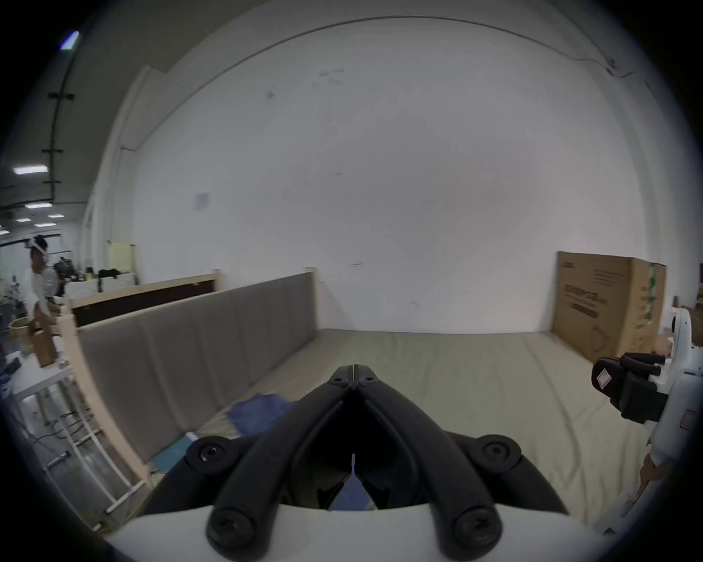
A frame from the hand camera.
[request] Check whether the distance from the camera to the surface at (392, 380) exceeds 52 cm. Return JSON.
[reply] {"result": true}
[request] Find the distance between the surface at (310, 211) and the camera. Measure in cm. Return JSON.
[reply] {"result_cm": 120.6}
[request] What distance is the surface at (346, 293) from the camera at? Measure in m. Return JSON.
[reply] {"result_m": 1.219}
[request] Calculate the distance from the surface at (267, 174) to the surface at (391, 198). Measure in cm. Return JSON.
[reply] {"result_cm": 87.2}
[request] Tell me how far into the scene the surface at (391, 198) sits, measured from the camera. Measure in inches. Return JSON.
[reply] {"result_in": 42.2}
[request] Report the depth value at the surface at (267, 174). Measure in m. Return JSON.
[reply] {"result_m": 1.251}
